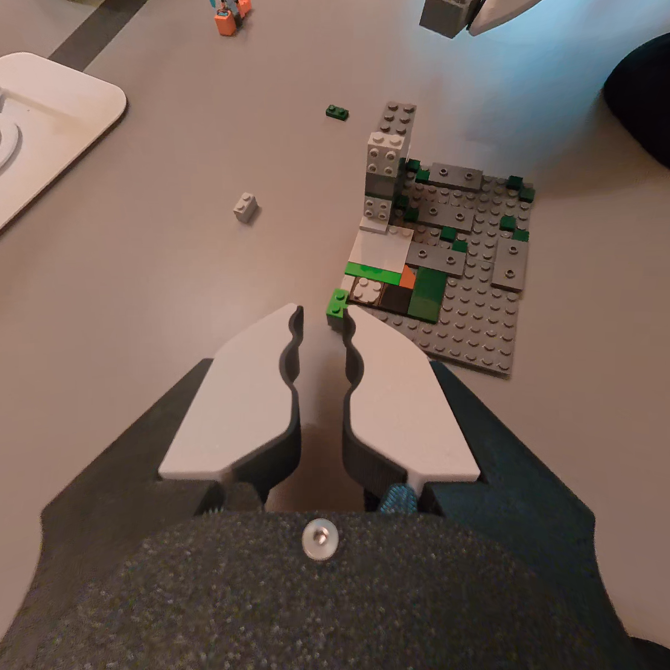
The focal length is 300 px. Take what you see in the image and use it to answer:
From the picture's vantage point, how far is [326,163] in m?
0.215

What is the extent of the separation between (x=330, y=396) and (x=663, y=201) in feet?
0.771

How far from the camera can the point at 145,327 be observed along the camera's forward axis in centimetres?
17.9

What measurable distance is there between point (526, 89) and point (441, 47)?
0.078m

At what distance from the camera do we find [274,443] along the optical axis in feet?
0.224

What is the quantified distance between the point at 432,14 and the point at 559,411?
0.187m

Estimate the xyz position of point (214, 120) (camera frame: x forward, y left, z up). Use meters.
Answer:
(0.235, 0.096, 0.170)

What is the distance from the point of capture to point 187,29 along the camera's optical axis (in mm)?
275

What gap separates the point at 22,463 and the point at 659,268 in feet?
1.200

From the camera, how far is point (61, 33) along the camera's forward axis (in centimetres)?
28.3

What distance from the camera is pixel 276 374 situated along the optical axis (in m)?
0.087

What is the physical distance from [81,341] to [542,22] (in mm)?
423

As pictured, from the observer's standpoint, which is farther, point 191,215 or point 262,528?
point 191,215

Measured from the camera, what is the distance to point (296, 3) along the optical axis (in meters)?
0.280

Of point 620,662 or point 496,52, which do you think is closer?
point 620,662

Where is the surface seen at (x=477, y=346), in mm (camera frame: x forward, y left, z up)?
(163, -75, -6)

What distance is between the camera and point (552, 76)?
0.760 feet

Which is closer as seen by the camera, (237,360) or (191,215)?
(237,360)

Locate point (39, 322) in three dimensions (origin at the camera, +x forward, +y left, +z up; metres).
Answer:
(0.183, 0.186, 0.008)

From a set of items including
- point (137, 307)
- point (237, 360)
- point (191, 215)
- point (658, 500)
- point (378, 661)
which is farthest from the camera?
point (191, 215)

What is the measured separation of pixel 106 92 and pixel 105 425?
0.902 feet

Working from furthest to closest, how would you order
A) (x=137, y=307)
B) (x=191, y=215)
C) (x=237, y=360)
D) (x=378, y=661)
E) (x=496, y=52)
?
1. (x=496, y=52)
2. (x=191, y=215)
3. (x=137, y=307)
4. (x=237, y=360)
5. (x=378, y=661)

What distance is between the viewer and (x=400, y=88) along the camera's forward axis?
236 mm
